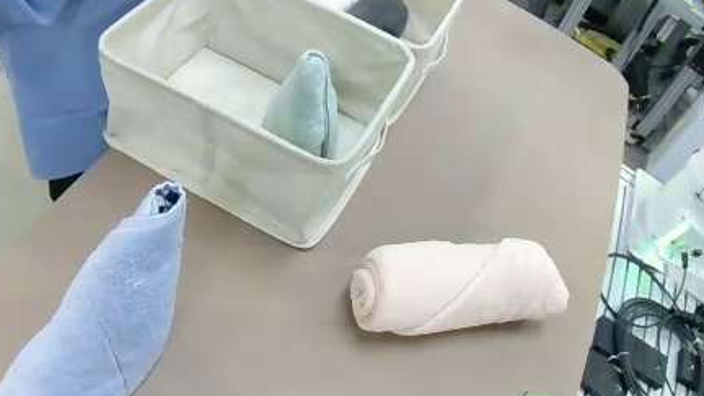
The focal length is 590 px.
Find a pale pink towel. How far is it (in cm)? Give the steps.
Position in the image: (414, 287)
Endpoints: (454, 243), (462, 326)
Apparent size = √((462 - 454)² + (326 - 243)²) = 83 px
Actual size ≈ 8.3 cm
Depth = focal length · actual size / apparent size = 590 · 8.3 / 83 = 59.0 cm
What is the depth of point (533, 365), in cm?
60.9
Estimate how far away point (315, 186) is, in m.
0.537
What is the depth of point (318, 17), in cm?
64.2
